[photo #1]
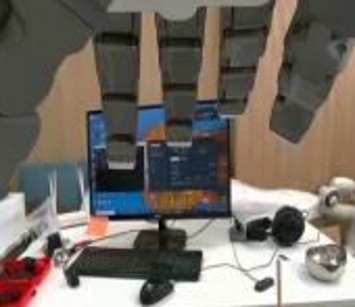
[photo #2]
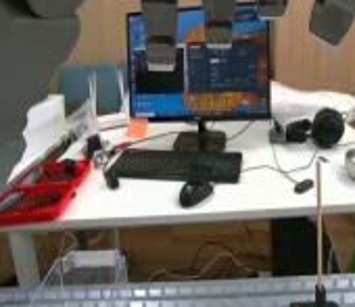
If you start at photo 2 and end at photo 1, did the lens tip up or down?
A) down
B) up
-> B) up
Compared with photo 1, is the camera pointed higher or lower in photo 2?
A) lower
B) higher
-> A) lower
